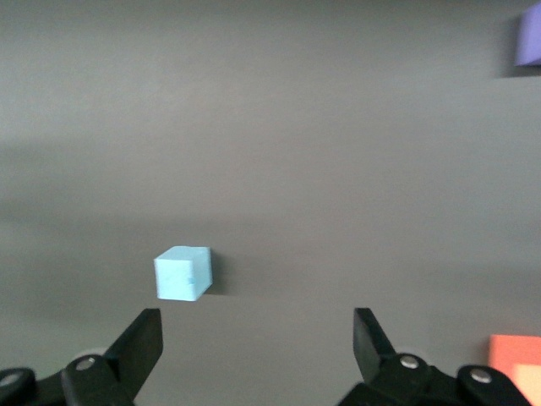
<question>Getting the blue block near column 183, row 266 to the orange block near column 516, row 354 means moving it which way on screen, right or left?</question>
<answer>right</answer>
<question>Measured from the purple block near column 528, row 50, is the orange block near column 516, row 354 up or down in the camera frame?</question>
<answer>down</answer>
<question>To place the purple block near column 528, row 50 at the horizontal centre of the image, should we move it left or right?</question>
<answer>left</answer>
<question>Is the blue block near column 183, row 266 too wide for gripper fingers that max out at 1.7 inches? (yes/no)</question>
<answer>yes</answer>
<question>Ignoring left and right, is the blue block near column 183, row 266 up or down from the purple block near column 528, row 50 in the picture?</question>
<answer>down</answer>
